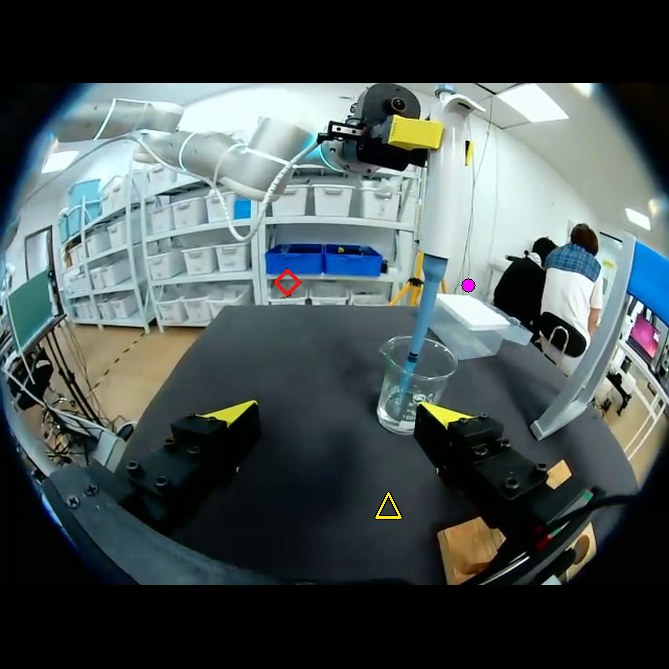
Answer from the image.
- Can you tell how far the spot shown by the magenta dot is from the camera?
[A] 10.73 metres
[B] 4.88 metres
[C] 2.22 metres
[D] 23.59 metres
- [C] 2.22 metres
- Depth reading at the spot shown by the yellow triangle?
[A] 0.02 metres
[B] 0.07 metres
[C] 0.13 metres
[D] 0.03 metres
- [C] 0.13 metres
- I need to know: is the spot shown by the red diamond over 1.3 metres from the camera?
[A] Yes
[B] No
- [A] Yes
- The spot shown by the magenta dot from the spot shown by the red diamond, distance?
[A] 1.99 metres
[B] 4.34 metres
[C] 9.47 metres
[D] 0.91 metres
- [A] 1.99 metres
